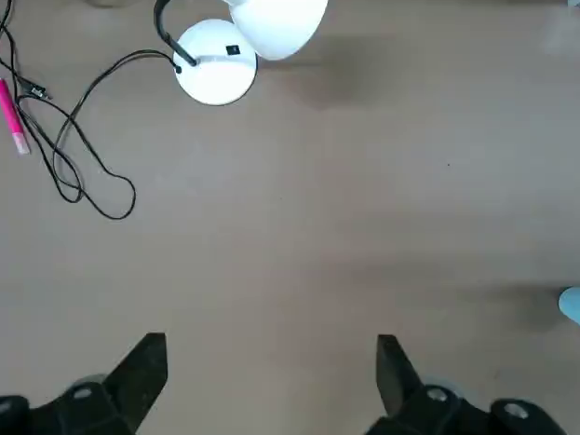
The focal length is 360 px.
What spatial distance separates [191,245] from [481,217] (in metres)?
0.517

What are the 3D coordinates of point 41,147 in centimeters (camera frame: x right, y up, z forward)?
(-43.3, 12.1, 62.9)

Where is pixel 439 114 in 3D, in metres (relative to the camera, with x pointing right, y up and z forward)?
(0.259, 0.178, 0.621)

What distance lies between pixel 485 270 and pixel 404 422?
2.139ft

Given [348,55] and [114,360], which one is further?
[114,360]

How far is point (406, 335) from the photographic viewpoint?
25.63 inches

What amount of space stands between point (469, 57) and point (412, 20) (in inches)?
4.56

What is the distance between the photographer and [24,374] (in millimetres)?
661

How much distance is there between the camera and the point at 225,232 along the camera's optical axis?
2.095 feet

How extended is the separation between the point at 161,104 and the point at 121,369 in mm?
589

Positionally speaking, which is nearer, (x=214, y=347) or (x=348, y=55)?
(x=348, y=55)

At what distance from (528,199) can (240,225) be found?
1.675ft

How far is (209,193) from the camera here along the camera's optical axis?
2.078 ft

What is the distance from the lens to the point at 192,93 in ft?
2.007

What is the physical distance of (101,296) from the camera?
0.649 meters

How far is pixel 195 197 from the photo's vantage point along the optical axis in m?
0.634

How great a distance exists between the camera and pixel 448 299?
645mm

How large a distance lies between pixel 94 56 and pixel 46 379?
588 millimetres

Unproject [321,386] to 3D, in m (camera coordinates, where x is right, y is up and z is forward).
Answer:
(0.059, -0.312, 0.659)

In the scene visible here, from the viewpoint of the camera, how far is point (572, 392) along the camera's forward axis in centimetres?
65.7
